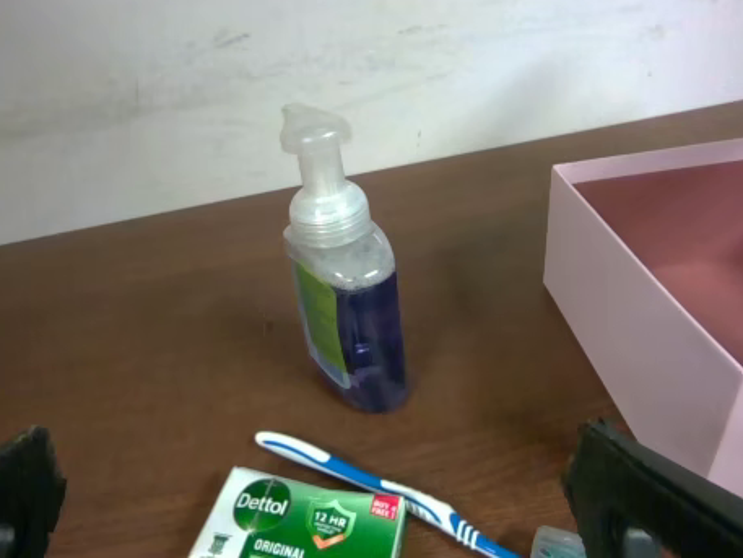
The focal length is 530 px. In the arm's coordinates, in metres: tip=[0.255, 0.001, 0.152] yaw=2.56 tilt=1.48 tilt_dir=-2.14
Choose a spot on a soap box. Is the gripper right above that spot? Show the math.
Soap box: at (278, 518)
Where the gripper would land: below the image
Offset right in the image ~ -0.041 m
Offset up in the image ~ 0.078 m
Image right, in the arm's axes = (cos(yaw), sin(yaw)) = (cos(2.56), sin(2.56)) = (-0.836, 0.549)
Image up, in the arm's axes = (-sin(yaw), cos(yaw)) = (-0.549, -0.836)
Move = offset right * image right + offset up * image up = -0.041 * (-0.836, 0.549) + 0.078 * (-0.549, -0.836) = (-0.009, -0.088) m
New position = tip + move = (0.255, 0.001) + (-0.009, -0.088) = (0.246, -0.087) m
Length of the move = sqrt((-0.009)**2 + (-0.088)**2) = 0.088 m
Lined up (within 0.02 m)? 0.088 >= 0.02, so no
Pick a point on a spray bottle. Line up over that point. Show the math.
Spray bottle: at (343, 264)
Where the gripper would land: below the image
Offset right in the image ~ 0.003 m
Offset up in the image ~ 0.161 m
Image right, in the arm's axes = (cos(yaw), sin(yaw)) = (cos(2.56), sin(2.56)) = (-0.836, 0.549)
Image up, in the arm's axes = (-sin(yaw), cos(yaw)) = (-0.549, -0.836)
Move = offset right * image right + offset up * image up = 0.003 * (-0.836, 0.549) + 0.161 * (-0.549, -0.836) = (-0.091, -0.133) m
New position = tip + move = (0.255, 0.001) + (-0.091, -0.133) = (0.164, -0.132) m
Length of the move = sqrt((-0.091)**2 + (-0.133)**2) = 0.161 m
Lined up already (within 0.02 m)? 0.161 >= 0.02, so no
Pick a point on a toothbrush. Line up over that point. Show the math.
Toothbrush: at (282, 444)
Where the gripper would land: below the image
Offset right in the image ~ -0.047 m
Offset up in the image ~ 0.137 m
Image right, in the arm's axes = (cos(yaw), sin(yaw)) = (cos(2.56), sin(2.56)) = (-0.836, 0.549)
Image up, in the arm's axes = (-sin(yaw), cos(yaw)) = (-0.549, -0.836)
Move = offset right * image right + offset up * image up = -0.047 * (-0.836, 0.549) + 0.137 * (-0.549, -0.836) = (-0.036, -0.140) m
New position = tip + move = (0.255, 0.001) + (-0.036, -0.140) = (0.219, -0.139) m
Length of the move = sqrt((-0.036)**2 + (-0.140)**2) = 0.145 m
Lined up already (within 0.02 m)? 0.145 >= 0.02, so no
